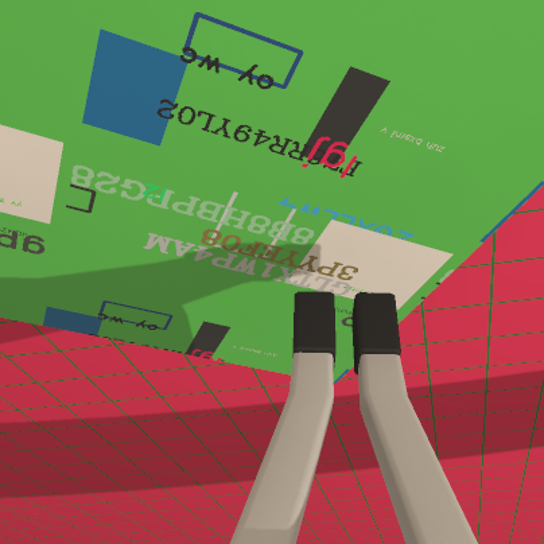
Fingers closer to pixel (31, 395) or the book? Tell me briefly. Pretty sure it's the book.
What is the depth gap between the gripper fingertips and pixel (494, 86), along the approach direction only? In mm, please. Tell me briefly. 19 millimetres ahead.
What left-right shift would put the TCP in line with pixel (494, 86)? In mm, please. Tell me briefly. That's 27 millimetres to the right.
